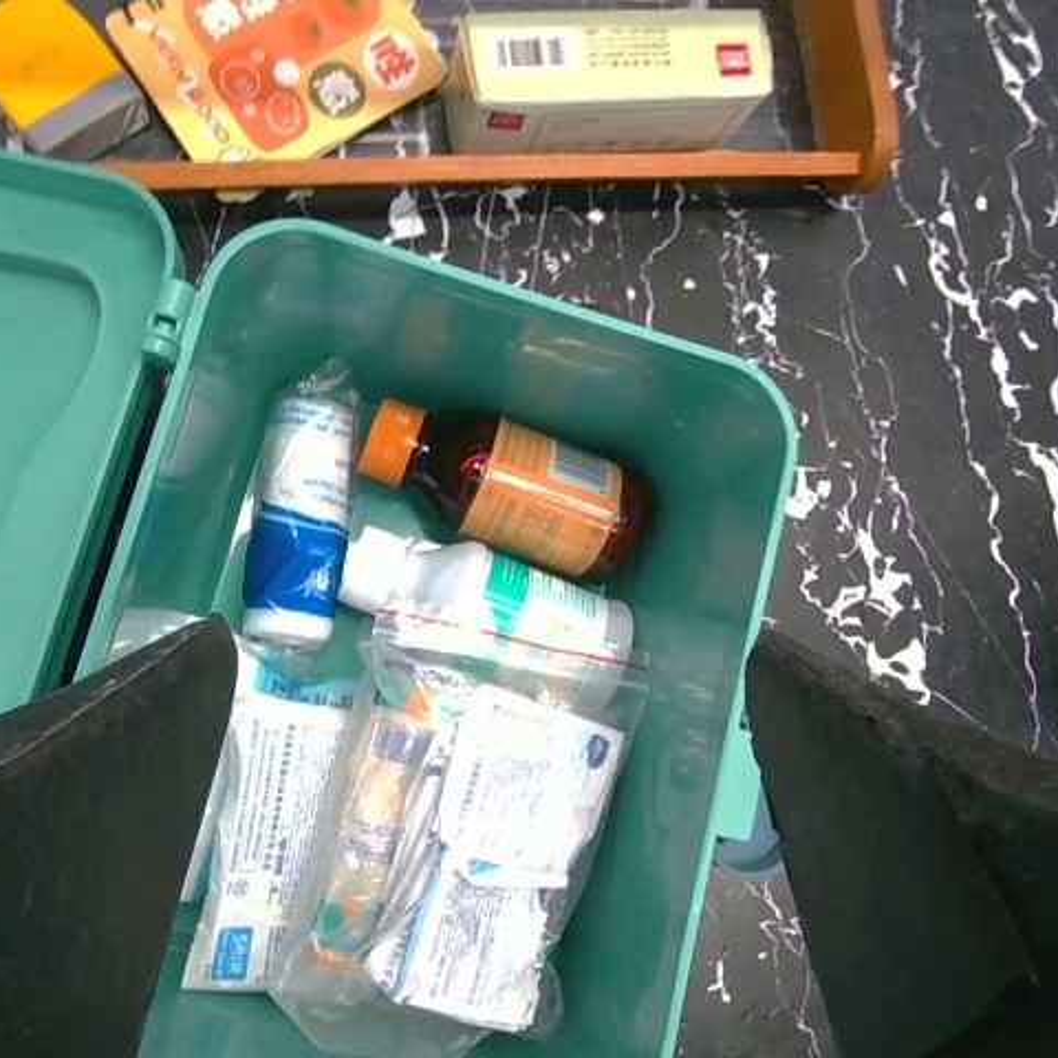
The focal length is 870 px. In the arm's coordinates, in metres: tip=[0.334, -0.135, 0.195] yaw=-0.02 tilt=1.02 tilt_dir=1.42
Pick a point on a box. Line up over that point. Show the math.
Box: at (547, 82)
Going straight down, the gripper lands at: (416, 647)
Offset right in the image ≈ 0.044 m
Offset up in the image ≈ 0.197 m
Image right, in the arm's axes = (cos(yaw), sin(yaw)) = (cos(-0.02), sin(-0.02)) = (1.000, -0.020)
Image up, in the arm's axes = (-sin(yaw), cos(yaw)) = (0.020, 1.000)
Move = offset right × image right + offset up × image up = 0.044 × (1.000, -0.020) + 0.197 × (0.020, 1.000) = (0.048, 0.196) m
Goal = tip + move = (0.334, -0.135) + (0.048, 0.196) = (0.382, 0.061) m
Distance to move = √(0.048² + 0.196²) = 0.202 m
Lined up to begin with (within 0.02 m)? 0.202 ≥ 0.02, so no
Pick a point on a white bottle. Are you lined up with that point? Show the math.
White bottle: at (538, 607)
Going straight down, the gripper lands at: (416, 647)
Offset right in the image ≈ 0.044 m
Offset up in the image ≈ 0.014 m
Image right, in the arm's axes = (cos(yaw), sin(yaw)) = (cos(-0.02), sin(-0.02)) = (1.000, -0.020)
Image up, in the arm's axes = (-sin(yaw), cos(yaw)) = (0.020, 1.000)
Move = offset right × image right + offset up × image up = 0.044 × (1.000, -0.020) + 0.014 × (0.020, 1.000) = (0.044, 0.013) m
Goal = tip + move = (0.334, -0.135) + (0.044, 0.013) = (0.378, -0.122) m
Distance to move = √(0.044² + 0.013²) = 0.046 m
Lined up (within 0.02 m)? 0.046 ≥ 0.02, so no
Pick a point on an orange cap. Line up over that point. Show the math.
Orange cap: at (391, 446)
Going straight down, the gripper lands at: (416, 647)
Offset right in the image ≈ -0.005 m
Offset up in the image ≈ 0.068 m
Image right, in the arm's axes = (cos(yaw), sin(yaw)) = (cos(-0.02), sin(-0.02)) = (1.000, -0.020)
Image up, in the arm's axes = (-sin(yaw), cos(yaw)) = (0.020, 1.000)
Move = offset right × image right + offset up × image up = -0.005 × (1.000, -0.020) + 0.068 × (0.020, 1.000) = (-0.004, 0.068) m
Goal = tip + move = (0.334, -0.135) + (-0.004, 0.068) = (0.330, -0.067) m
Distance to move = √((-0.004)² + 0.068²) = 0.068 m
Lined up to begin with (within 0.02 m)? 0.068 ≥ 0.02, so no
